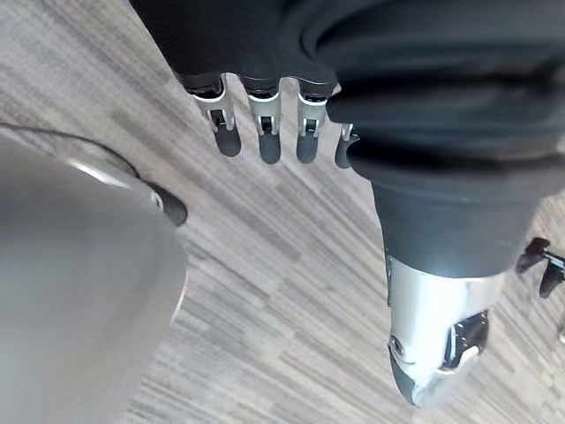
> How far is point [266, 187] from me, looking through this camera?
About 548 mm
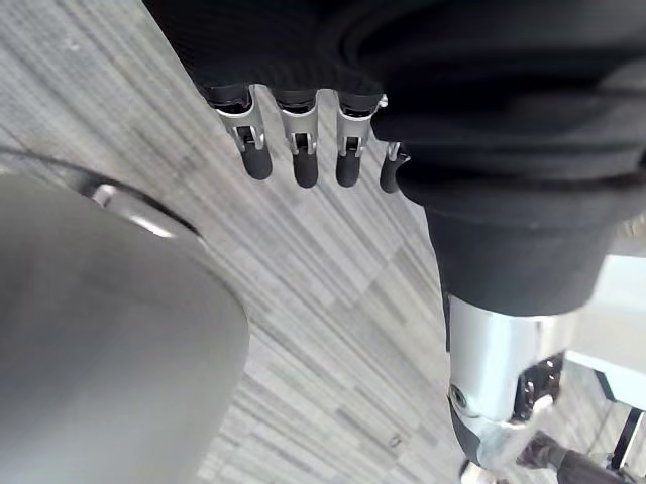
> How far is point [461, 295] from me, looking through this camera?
About 77 mm
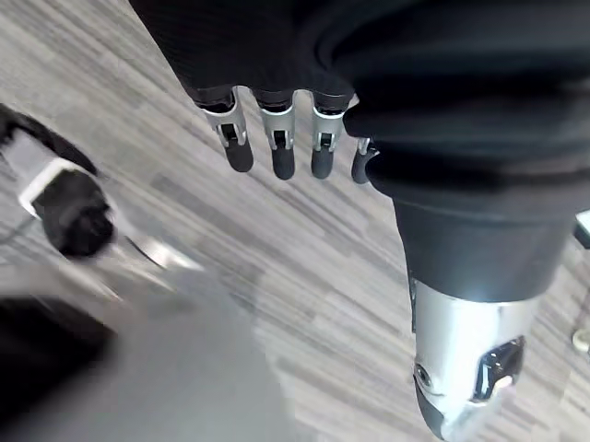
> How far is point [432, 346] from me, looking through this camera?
About 81 mm
